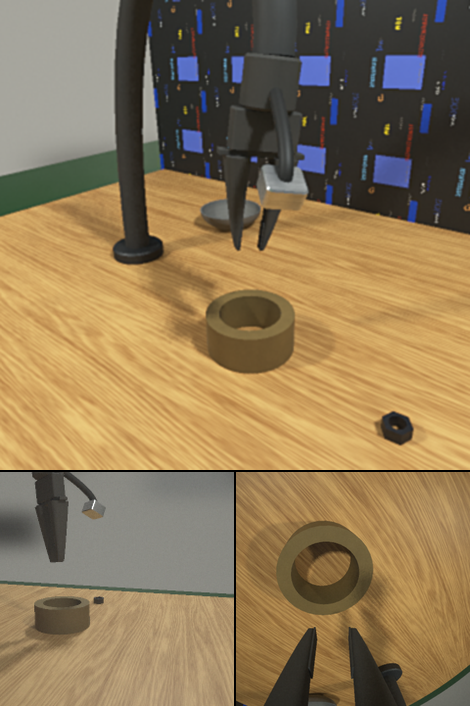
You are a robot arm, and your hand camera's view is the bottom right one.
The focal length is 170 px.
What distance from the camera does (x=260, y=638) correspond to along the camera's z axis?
26.6 centimetres

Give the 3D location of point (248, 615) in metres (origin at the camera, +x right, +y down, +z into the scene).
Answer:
(-0.170, 0.045, 0.239)

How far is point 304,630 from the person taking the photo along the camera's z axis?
27.6 centimetres

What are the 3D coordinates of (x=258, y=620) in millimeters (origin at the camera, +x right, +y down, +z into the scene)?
(-155, 53, 247)

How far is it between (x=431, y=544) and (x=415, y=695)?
0.608 metres

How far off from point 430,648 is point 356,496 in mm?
393

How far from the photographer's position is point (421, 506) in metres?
0.215

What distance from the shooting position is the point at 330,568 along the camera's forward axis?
23.3cm

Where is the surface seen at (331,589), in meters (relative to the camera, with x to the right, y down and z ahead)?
(-0.029, 0.001, 0.231)

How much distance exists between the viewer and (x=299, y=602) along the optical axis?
19.3 centimetres

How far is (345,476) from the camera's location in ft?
0.580

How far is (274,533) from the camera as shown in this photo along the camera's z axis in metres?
0.192

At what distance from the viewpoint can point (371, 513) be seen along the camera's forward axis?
0.207m

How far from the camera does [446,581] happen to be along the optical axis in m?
0.295
